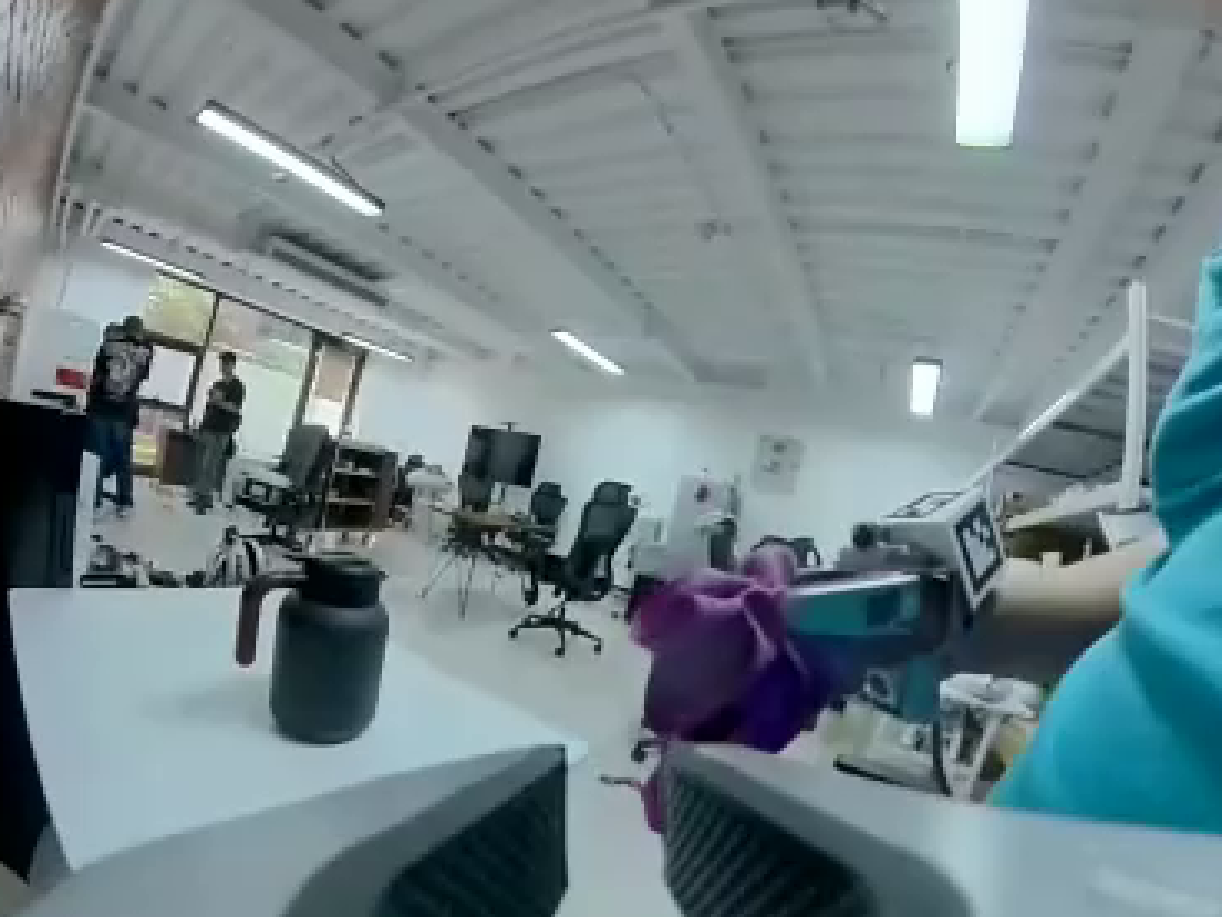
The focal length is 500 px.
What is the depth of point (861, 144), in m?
1.79
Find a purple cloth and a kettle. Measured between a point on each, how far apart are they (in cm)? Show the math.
Purple cloth: pixel (732, 676), depth ≈ 27.8 cm
Kettle: pixel (333, 622), depth ≈ 52.3 cm
Gap across the image ≈ 37.4 cm
Depth gap = 52.3 - 27.8 = 24.5 cm
Total distance = √(gap across the image² + depth gap²) = √(37.4² + 24.5²) = 44.7 cm
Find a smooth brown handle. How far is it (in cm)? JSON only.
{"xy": [260, 589], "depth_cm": 47.7}
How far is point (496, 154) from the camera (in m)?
2.52
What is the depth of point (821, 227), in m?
2.51
